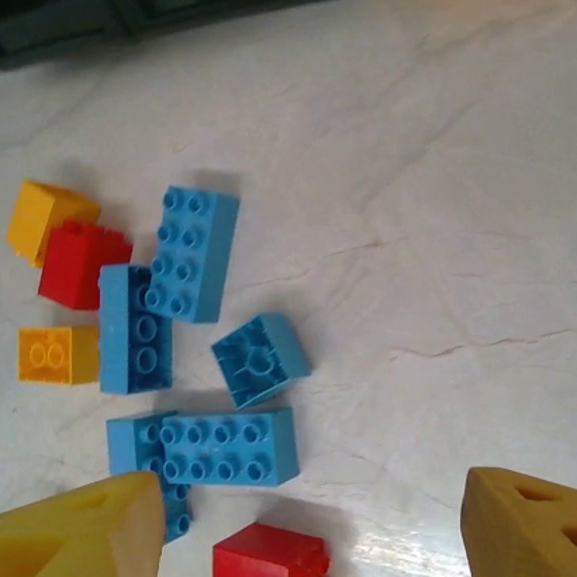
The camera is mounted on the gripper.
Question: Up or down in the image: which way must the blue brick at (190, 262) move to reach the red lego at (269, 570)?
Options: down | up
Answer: down

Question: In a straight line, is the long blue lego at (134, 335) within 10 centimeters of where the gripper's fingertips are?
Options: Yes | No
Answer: No

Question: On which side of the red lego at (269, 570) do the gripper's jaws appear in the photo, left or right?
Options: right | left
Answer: right

